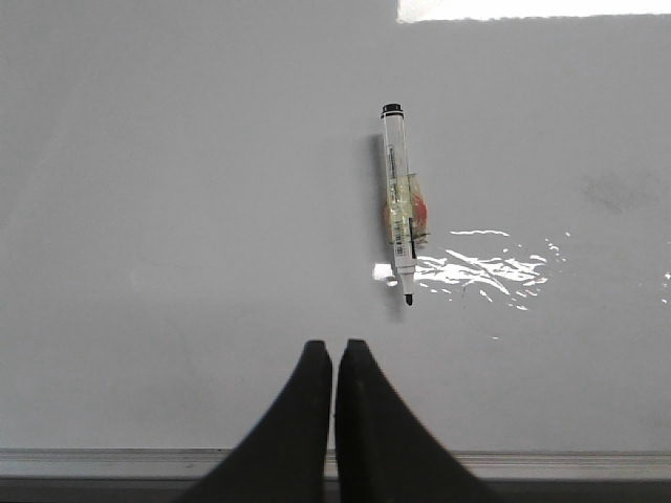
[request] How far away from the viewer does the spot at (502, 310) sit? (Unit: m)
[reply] Approximately 0.362 m.
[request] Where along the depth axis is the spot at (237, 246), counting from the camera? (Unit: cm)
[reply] The camera is 37.0 cm from the spot at (237, 246).
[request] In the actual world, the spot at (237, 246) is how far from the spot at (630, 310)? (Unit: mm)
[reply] Roughly 278 mm in a straight line.
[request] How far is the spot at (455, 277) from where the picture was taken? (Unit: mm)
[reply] The depth is 366 mm.
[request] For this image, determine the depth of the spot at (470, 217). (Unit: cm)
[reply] The depth is 37.1 cm.
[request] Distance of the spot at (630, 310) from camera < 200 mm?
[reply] No
